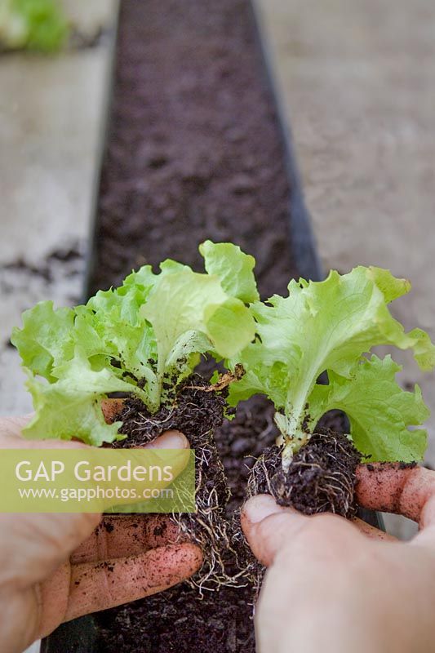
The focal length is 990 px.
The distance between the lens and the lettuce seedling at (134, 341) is 31.0cm.
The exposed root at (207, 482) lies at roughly 31.8cm from the camera.
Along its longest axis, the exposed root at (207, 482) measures 6.6cm.
